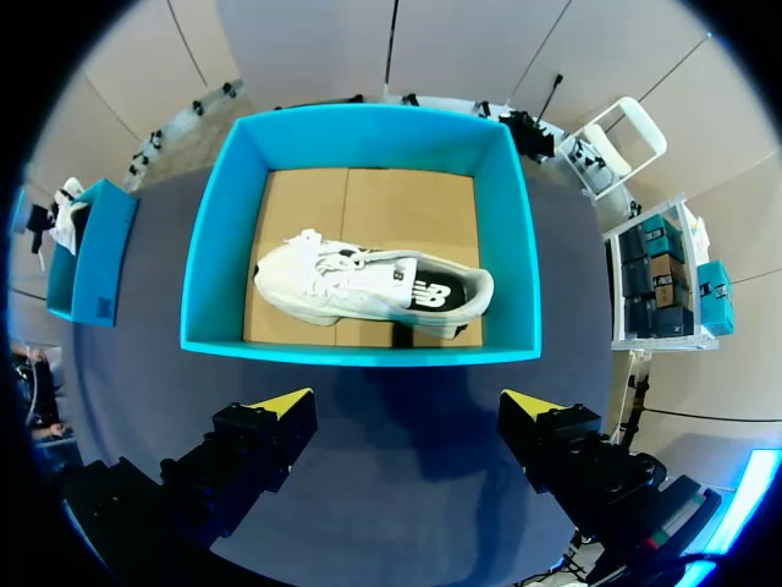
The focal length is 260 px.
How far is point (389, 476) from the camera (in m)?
0.323
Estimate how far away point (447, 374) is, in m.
0.357
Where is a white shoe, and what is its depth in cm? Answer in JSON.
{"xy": [319, 280], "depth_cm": 26.4}
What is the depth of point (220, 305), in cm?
26.0
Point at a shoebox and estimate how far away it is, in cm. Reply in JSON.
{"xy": [335, 143], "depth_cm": 31.5}
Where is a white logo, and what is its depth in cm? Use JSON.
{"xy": [433, 294], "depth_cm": 32.1}
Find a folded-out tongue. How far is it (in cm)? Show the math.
Location: (389, 280)
Edge pixels: (351, 274), (412, 283)
Span in pixels = √((412 − 351)² + (283 − 274)²) = 62 px
Physical span ≈ 6.4 cm
Distance from the camera = focal length × physical span ÷ span in pixels = 260 × 6.4 ÷ 62 = 26.8 cm
